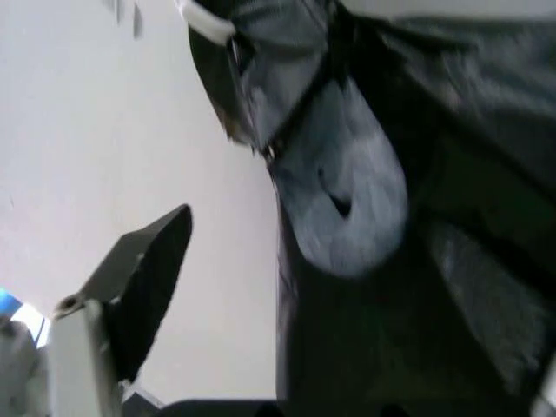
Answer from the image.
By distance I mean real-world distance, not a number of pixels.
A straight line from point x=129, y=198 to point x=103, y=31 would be 128 millimetres long.
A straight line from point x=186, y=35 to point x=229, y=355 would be 324 millimetres long.
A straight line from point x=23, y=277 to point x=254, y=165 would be 619 millimetres long.
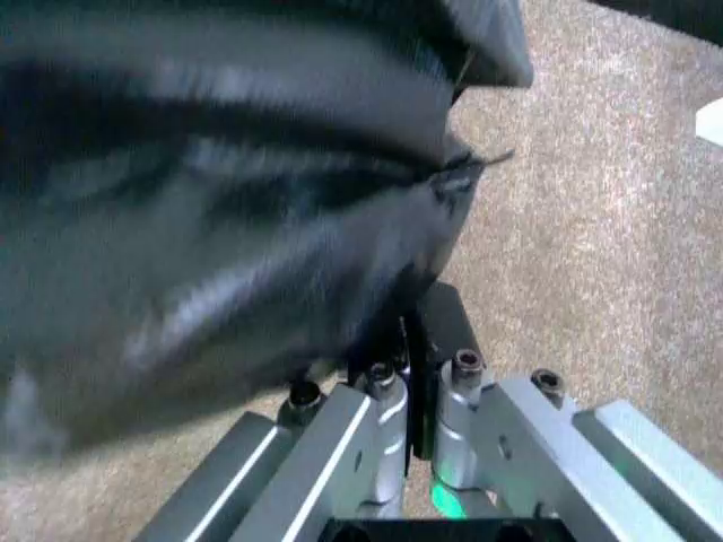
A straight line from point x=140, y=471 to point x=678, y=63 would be 643 millimetres long.
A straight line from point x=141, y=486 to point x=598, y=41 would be 584 millimetres long.
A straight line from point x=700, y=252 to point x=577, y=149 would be 141 millimetres long.
